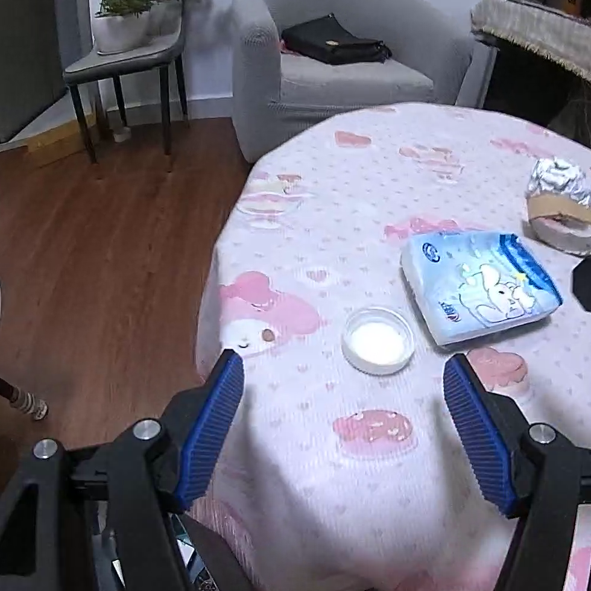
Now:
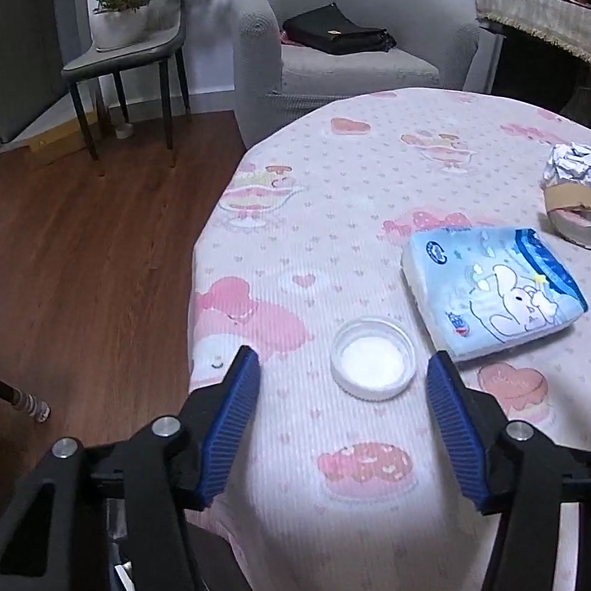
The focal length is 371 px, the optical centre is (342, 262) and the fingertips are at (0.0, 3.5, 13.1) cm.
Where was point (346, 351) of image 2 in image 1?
[354, 334]
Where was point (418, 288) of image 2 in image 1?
[416, 283]
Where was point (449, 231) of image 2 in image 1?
[442, 235]
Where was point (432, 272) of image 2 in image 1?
[427, 269]
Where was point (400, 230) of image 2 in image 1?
[399, 233]
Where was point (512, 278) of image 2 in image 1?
[496, 275]
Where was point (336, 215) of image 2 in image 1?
[342, 220]
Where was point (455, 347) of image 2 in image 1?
[447, 330]
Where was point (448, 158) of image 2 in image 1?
[442, 171]
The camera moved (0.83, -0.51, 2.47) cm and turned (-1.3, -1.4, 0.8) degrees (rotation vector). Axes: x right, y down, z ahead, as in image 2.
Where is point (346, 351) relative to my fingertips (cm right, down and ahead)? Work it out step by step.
Same point in image 1: (354, 334)
Lens distortion: small
With the camera's turn undone = (354, 334) rotated by (1.3, 1.4, -0.8) degrees = (364, 325)
Shift in y = 325 - 351 = -26 px
Pixels from centre = 325 - 262 = 63 px
Depth = (focal length × move down - pixels from centre × move ahead) / shift = (371 × (-0.51) - 63 × 2.47) / (-26) = (-189.21 - 155.61) / (-26) = -344.82 / (-26) = 13.3 cm
Right of the camera = (x - centre x) × depth / focal length = (346 - 342) × 13.3 / 371 = 0.1 cm
Down from the camera = (y - centre y) × depth / focal length = (351 - 262) × 13.3 / 371 = 3.2 cm
From the fingertips = (right, down, depth) - fingertips = (0.1, 3.2, 13.3) - (0.0, 3.5, 13.1) = (0.1, -0.3, 0.2) cm
Would the fingertips close on that exact spot? yes
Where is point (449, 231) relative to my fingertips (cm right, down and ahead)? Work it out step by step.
Same point in image 1: (442, 235)
Lens distortion: small
With the camera's turn undone = (442, 235) rotated by (1.3, 1.4, -0.8) degrees = (452, 225)
Shift in y = 225 - 231 = -6 px, too small to triangulate
Depth by eye ≈ 15.6 cm
Right of the camera ≈ 4.7 cm
Down from the camera ≈ -1.3 cm
From the fingertips = (right, down, depth) - fingertips = (4.7, -1.3, 15.6) - (0.0, 3.5, 13.1) = (4.7, -4.8, 2.5) cm
Would the fingertips close on that exact spot? no
